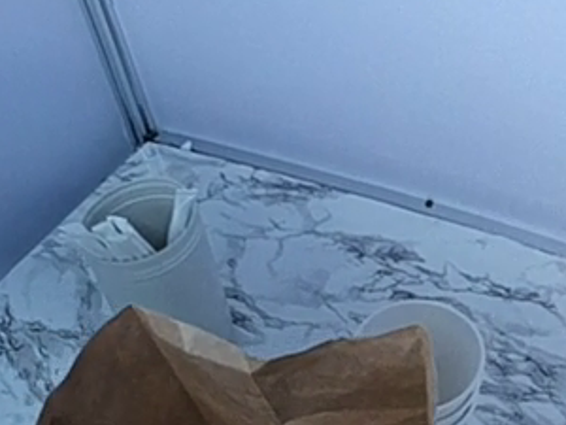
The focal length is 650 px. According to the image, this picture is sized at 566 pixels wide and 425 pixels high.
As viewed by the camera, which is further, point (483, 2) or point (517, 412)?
point (483, 2)

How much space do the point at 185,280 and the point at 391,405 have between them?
0.325m

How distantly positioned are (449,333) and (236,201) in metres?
0.397

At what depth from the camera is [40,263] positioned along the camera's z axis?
74.8cm

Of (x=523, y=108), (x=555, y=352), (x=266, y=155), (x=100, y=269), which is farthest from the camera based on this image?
(x=266, y=155)

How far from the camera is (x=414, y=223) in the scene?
703mm

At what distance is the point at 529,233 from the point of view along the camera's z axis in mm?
671

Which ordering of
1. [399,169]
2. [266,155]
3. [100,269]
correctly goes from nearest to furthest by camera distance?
1. [100,269]
2. [399,169]
3. [266,155]

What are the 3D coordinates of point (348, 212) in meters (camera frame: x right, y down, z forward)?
(0.073, 0.000, 0.732)

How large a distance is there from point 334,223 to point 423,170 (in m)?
0.117

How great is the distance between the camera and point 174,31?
0.797 m

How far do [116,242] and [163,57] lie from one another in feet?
1.399

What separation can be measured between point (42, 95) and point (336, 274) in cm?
43.4

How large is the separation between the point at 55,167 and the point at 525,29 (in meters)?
0.597

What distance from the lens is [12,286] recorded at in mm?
726

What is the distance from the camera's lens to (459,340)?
16.61 inches

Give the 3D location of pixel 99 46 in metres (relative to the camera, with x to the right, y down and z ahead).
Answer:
(-0.243, -0.230, 0.847)

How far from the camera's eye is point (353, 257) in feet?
2.224

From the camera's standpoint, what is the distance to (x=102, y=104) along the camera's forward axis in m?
0.873

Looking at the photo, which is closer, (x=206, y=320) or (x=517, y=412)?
(x=517, y=412)

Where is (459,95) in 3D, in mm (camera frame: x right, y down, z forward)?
(179, -117, 638)

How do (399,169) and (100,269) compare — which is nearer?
(100,269)

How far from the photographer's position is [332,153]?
2.576 ft
